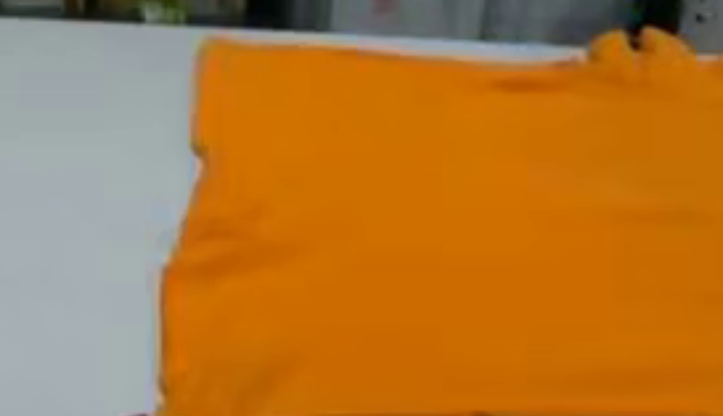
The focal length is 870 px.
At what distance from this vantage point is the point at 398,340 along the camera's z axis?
0.396 metres

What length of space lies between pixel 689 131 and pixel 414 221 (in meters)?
0.268

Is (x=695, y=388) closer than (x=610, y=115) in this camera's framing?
Yes

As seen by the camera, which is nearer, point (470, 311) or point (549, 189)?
point (470, 311)

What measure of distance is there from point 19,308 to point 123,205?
0.106 meters

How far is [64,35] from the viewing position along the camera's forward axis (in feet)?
2.299

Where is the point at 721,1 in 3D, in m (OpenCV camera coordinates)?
(0.858, -0.494, 2.181)

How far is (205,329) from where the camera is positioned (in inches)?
15.21

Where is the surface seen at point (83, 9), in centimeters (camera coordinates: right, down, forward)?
(-59.5, -42.3, 181.4)

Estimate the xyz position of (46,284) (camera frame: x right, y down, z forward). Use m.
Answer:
(-0.154, 0.037, 0.410)

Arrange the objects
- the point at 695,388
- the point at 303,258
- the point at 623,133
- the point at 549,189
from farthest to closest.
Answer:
the point at 623,133
the point at 549,189
the point at 303,258
the point at 695,388

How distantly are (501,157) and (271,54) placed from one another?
222 mm

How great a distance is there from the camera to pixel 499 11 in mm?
2069

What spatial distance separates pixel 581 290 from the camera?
453 mm

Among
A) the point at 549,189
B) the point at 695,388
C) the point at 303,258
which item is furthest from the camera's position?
the point at 549,189

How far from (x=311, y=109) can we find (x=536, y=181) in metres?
0.164

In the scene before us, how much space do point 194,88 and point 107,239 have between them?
0.698ft

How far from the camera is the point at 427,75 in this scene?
69.9cm

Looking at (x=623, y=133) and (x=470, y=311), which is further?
(x=623, y=133)

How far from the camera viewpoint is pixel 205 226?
1.512 feet

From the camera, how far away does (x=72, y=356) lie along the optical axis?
369mm

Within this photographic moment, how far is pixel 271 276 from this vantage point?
431mm

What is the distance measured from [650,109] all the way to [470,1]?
1.060 metres
